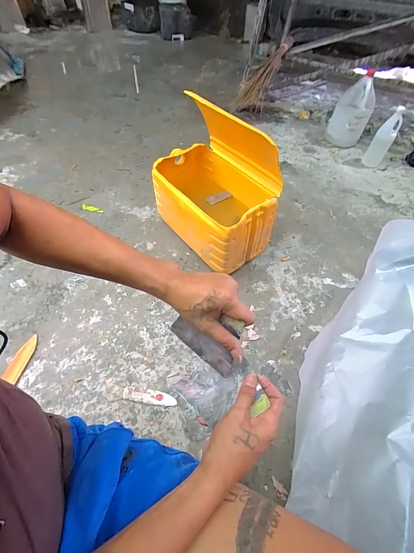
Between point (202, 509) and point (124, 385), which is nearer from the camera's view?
point (202, 509)

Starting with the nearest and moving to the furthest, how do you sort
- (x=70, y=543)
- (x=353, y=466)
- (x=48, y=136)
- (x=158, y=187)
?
1. (x=70, y=543)
2. (x=353, y=466)
3. (x=158, y=187)
4. (x=48, y=136)

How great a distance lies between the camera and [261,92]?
156.5cm

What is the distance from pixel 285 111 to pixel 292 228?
43.51 inches

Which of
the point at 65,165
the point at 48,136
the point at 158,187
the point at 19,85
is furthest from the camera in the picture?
the point at 19,85

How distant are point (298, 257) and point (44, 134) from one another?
1.424m

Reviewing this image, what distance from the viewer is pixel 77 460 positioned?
34.6 centimetres

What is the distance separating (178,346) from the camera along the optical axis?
773 mm

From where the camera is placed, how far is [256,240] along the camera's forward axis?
87.7 cm

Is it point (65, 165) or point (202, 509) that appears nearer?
point (202, 509)

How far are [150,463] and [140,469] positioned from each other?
0.013 m

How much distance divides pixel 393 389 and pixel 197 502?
40.0 centimetres

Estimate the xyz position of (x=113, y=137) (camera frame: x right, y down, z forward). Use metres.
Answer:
(-0.489, -0.728, 1.429)

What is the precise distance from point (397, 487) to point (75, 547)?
16.83 inches

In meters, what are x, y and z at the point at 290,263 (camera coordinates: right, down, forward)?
(0.296, -0.045, 0.970)

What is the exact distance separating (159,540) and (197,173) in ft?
3.251

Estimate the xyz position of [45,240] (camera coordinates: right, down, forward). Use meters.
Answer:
(-0.195, -0.043, 0.330)

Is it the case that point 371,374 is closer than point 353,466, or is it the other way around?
point 353,466

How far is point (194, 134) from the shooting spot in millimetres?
1496

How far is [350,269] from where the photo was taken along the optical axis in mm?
958

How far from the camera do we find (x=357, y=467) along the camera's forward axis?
1.457 feet

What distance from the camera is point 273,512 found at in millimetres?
300

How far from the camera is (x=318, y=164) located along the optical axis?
1355 millimetres
